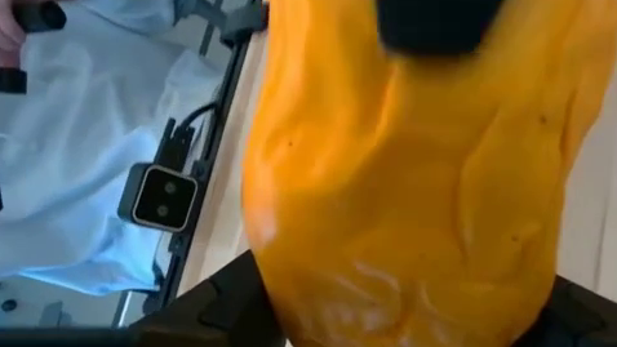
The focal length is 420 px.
The photo places the surface at (449, 276) at a depth of 0.062 metres.
Of the surface at (314, 35) and the surface at (183, 9), the camera is farther from the surface at (183, 9).
By my estimate, the surface at (195, 133) is 0.355 metres from the camera.
The surface at (373, 275) has a depth from the camera of 0.063 metres.
From the lens, the surface at (420, 343) is about 0.069 metres away.
The depth of the surface at (191, 316) is 0.062 metres.
The segment joining the surface at (183, 9) and the surface at (449, 276) has a length of 0.721 metres.
